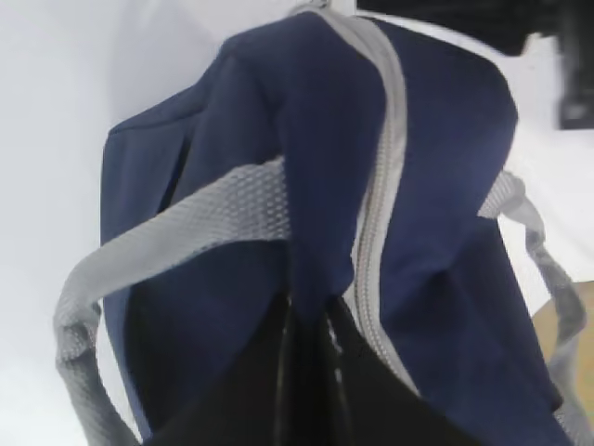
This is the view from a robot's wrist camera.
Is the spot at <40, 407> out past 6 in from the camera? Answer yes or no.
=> yes
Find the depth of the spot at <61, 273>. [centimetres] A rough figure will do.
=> ~31 cm
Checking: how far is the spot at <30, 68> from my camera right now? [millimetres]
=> ~302 mm
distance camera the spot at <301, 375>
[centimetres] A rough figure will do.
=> ~10 cm
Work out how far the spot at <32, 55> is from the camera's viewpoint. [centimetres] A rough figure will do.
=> ~30 cm
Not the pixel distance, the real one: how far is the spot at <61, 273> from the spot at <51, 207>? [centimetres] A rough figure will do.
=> ~5 cm
